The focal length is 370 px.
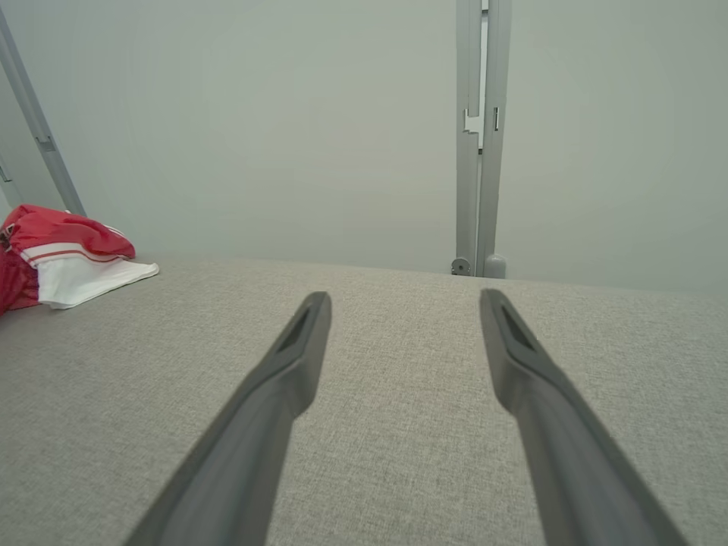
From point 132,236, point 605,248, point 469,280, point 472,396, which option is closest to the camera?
point 472,396

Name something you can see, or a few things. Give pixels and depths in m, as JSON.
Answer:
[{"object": "garment", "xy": [58, 258], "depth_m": 0.417}]

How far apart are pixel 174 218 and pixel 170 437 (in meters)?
0.797

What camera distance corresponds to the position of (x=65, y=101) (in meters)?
0.870

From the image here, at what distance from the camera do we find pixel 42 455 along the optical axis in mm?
238

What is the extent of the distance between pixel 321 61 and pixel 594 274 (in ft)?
1.988

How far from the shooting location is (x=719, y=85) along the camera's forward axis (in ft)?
1.515

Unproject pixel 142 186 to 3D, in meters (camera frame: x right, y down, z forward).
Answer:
(-0.519, -0.202, 0.911)

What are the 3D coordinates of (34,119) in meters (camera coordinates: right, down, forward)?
(-0.775, -0.362, 0.904)

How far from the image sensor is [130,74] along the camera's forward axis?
0.778m

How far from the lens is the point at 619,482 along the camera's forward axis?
5.5 centimetres

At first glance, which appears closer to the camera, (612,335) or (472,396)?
(472,396)

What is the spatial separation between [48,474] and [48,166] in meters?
1.011

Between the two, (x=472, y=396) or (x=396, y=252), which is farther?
(x=396, y=252)

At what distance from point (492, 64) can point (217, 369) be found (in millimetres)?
566

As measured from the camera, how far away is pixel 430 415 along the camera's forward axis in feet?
0.738

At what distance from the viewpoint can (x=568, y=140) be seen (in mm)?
564

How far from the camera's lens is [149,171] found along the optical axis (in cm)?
88.0
